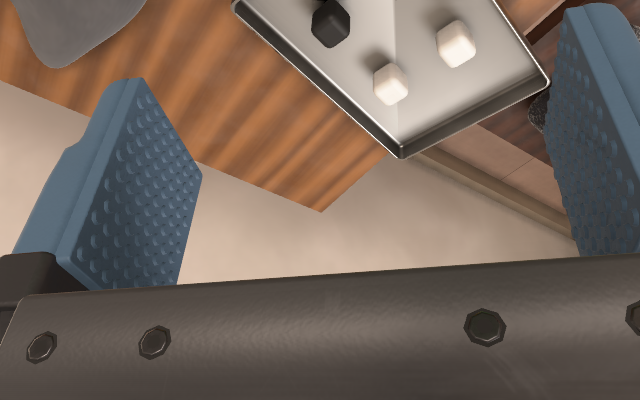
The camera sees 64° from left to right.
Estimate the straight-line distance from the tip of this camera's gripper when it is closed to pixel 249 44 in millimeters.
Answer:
526

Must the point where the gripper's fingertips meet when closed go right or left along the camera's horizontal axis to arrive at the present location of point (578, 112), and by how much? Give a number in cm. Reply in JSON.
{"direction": "right", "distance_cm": 4.3}

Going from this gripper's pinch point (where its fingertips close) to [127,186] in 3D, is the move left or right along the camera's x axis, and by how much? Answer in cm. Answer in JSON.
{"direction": "left", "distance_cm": 5.0}

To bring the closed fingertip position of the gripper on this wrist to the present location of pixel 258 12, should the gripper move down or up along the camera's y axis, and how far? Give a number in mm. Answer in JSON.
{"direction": "up", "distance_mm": 189}

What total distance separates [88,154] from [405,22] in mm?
530

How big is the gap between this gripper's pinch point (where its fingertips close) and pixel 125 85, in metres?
0.055

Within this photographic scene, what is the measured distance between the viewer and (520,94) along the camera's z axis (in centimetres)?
63.1

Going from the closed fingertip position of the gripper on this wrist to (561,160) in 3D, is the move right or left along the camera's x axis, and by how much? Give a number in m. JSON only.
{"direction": "right", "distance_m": 0.048}

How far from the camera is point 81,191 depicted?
10.3cm

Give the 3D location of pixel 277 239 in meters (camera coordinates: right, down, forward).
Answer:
(-0.110, 0.102, 1.324)

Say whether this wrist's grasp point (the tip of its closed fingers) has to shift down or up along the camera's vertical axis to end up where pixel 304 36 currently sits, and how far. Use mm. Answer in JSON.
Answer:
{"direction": "up", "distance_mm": 169}

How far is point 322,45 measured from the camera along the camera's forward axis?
0.611m

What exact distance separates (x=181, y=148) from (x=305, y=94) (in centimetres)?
55.3

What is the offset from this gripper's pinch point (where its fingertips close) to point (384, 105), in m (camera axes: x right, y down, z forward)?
(0.078, -0.102, 0.551)

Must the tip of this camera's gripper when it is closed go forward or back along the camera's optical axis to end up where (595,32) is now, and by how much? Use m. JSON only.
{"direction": "back", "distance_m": 0.031}

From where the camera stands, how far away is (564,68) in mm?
107

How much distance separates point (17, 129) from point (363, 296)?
1224mm

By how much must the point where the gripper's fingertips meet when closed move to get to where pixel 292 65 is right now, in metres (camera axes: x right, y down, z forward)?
(-0.040, -0.135, 0.475)

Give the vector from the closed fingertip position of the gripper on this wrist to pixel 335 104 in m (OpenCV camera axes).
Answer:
(0.012, -0.098, 0.521)

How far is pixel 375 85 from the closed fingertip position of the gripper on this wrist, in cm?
50.3
